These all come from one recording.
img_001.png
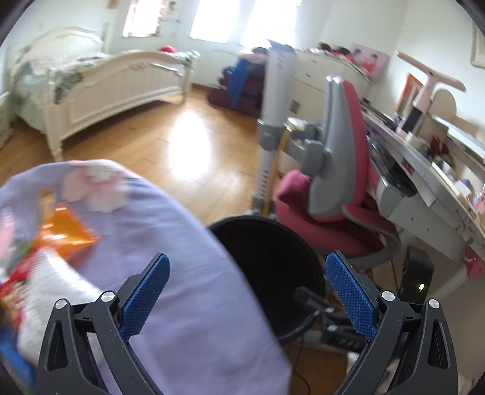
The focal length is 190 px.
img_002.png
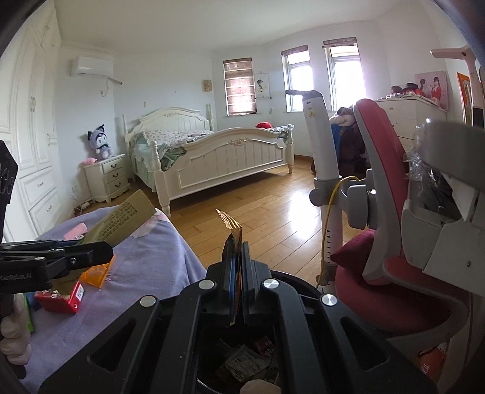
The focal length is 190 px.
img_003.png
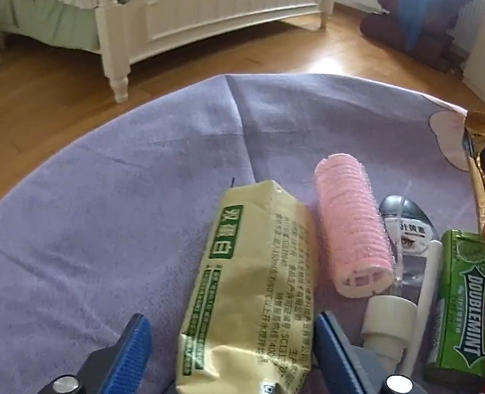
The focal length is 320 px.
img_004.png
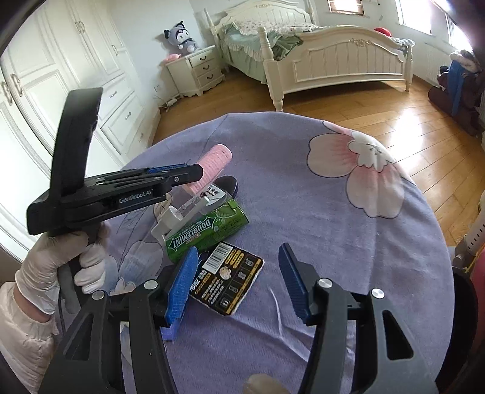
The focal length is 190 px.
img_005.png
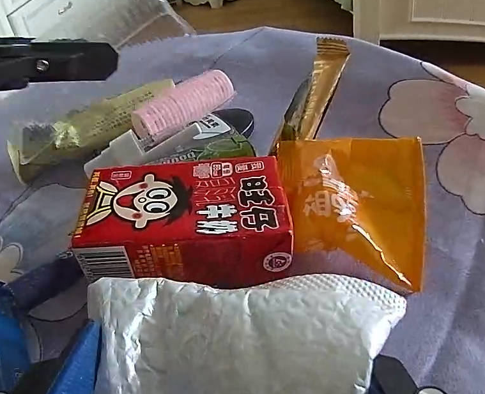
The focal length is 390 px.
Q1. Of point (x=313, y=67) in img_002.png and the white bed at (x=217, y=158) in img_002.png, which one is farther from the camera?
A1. point (x=313, y=67) in img_002.png

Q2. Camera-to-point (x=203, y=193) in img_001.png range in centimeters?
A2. 108.4cm

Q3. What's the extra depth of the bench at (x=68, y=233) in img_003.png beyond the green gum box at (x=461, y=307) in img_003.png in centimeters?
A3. 2.4cm

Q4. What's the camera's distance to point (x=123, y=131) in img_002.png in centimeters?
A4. 270.4cm

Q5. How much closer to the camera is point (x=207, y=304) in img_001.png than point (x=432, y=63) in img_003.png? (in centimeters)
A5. 182.3cm

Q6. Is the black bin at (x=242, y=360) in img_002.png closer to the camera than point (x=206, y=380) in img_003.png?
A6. no

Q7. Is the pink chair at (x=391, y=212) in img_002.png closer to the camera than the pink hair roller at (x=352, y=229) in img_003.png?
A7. no

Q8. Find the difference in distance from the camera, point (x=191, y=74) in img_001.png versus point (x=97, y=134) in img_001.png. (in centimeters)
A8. 82.6cm

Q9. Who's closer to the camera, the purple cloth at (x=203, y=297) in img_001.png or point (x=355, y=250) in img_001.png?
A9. the purple cloth at (x=203, y=297) in img_001.png

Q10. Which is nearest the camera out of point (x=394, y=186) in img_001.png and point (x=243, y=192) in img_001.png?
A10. point (x=394, y=186) in img_001.png

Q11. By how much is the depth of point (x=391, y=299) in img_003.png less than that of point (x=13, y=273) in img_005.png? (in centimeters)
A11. 7.0cm

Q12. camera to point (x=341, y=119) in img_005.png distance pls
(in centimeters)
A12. 23.9cm

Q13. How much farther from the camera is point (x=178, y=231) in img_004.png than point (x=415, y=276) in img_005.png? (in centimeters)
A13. 2.6cm

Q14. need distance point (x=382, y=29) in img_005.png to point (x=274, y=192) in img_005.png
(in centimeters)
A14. 140.0cm

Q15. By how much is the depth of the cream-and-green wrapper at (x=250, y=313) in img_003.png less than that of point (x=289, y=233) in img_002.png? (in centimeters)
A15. 113.3cm

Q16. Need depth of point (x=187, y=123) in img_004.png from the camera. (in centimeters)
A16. 161.7cm

